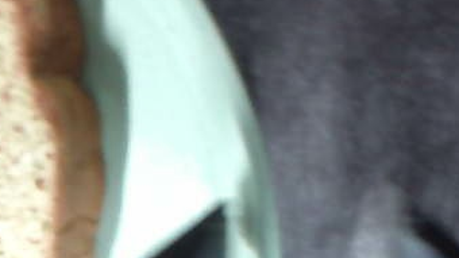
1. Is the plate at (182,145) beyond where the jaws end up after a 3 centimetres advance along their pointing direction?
no
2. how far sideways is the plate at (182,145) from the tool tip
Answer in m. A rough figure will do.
0.03 to the left
